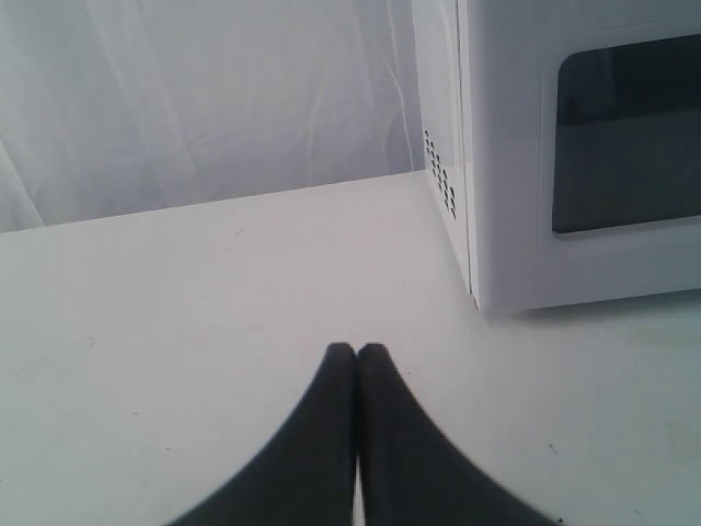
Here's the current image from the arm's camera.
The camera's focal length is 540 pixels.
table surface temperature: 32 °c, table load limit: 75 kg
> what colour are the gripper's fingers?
they're black.
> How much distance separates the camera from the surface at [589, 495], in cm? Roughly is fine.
30 centimeters from the camera.
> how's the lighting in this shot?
soft and fairly even
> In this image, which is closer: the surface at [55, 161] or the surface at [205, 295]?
The surface at [205, 295] is nearer.
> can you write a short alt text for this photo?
a robot gripper points over a mostly bare, pale tabletop with a boxy appliance at the right and a sheer curtain behind.
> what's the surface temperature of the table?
32 °c
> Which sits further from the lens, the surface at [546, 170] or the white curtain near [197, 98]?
The white curtain near [197, 98] lies farther out.
